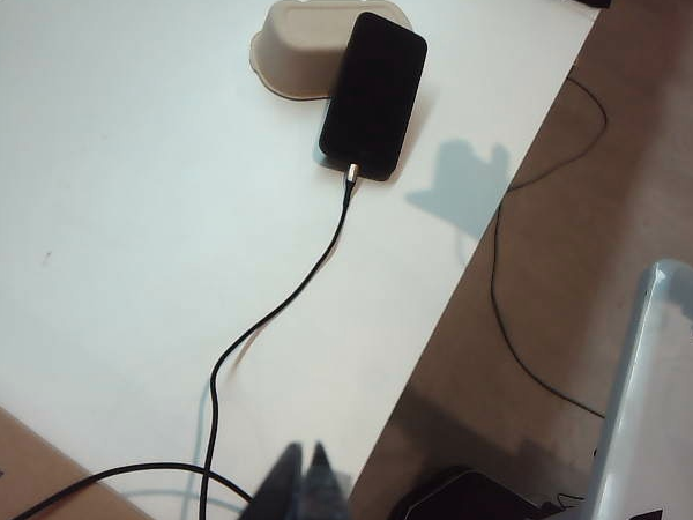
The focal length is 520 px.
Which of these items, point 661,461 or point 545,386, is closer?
point 661,461

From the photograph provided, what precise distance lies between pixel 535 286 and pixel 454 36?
35.02 inches

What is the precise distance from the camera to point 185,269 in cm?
43.4

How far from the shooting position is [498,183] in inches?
21.70

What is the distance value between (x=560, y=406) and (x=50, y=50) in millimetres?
1205

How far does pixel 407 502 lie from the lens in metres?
1.033

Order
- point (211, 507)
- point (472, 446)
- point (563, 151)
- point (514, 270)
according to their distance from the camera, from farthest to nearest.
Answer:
1. point (563, 151)
2. point (514, 270)
3. point (472, 446)
4. point (211, 507)

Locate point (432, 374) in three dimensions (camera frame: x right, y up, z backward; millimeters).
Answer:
(200, -267, -1217)

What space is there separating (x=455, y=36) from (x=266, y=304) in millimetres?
447

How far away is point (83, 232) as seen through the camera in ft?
1.421

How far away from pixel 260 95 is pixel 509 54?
336 millimetres

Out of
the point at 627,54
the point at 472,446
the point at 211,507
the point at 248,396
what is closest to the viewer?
the point at 211,507

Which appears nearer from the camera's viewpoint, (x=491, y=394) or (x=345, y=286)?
(x=345, y=286)

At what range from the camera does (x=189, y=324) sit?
1.353ft

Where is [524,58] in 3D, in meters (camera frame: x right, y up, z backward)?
(0.230, 0.260, -0.672)

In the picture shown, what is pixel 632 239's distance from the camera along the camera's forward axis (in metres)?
1.538

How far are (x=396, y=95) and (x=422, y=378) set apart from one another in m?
0.819

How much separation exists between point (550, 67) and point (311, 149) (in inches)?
14.17

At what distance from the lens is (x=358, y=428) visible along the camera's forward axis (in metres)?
0.397

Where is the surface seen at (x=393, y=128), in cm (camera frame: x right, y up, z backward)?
(4.7, 13.2, -52.3)

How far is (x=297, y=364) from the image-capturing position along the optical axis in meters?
0.413

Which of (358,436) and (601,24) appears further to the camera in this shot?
(601,24)

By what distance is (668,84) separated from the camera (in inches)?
77.18
